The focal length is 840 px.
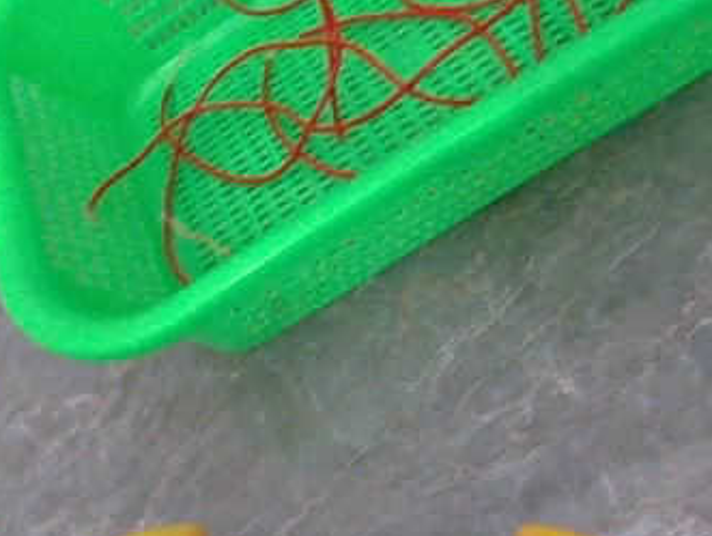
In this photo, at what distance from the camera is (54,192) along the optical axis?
0.38 meters

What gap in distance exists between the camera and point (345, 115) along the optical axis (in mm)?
421

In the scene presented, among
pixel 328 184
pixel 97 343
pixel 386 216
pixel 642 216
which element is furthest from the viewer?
pixel 328 184

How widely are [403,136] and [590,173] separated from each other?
91mm

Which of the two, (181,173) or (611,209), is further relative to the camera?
(181,173)

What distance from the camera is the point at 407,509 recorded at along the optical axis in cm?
32.9

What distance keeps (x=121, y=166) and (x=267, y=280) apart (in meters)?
0.19

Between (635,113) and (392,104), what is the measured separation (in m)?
0.12

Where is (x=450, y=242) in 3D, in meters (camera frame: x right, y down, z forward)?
(0.042, -0.012, 0.372)

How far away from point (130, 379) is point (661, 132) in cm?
26.9

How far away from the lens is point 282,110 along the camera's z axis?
0.42 meters

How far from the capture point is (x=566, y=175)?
0.36 m

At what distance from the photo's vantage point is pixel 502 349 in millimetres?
342

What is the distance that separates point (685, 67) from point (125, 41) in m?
0.30

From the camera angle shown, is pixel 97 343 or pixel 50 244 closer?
pixel 97 343

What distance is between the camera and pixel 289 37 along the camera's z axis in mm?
461

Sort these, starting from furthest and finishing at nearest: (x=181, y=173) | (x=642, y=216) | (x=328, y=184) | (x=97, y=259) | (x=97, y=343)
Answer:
(x=181, y=173) → (x=328, y=184) → (x=97, y=259) → (x=642, y=216) → (x=97, y=343)

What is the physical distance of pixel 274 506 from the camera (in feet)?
1.15

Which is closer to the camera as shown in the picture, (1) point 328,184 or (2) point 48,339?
(2) point 48,339

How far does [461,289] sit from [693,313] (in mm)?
93

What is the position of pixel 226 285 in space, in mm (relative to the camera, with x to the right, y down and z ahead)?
(-43, 6, 284)

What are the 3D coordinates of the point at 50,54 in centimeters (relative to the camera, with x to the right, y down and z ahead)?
(-16.1, -11.3, 44.1)

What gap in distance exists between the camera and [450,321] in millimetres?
356
